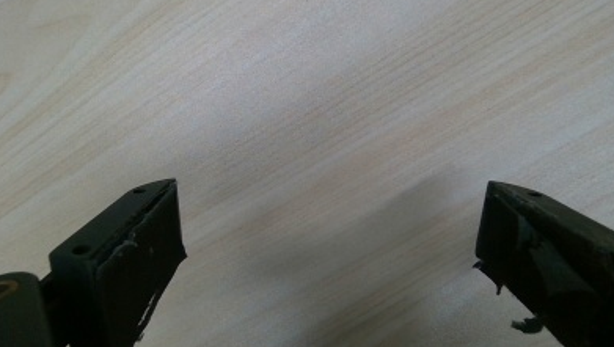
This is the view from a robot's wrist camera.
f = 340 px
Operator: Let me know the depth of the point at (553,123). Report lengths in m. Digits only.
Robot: 0.117
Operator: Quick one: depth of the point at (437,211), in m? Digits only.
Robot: 0.120
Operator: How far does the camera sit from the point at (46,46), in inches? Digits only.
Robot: 5.5
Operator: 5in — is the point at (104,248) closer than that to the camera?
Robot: yes
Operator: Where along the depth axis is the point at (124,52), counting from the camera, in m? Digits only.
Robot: 0.135
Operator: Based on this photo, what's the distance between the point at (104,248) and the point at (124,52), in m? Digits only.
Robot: 0.102
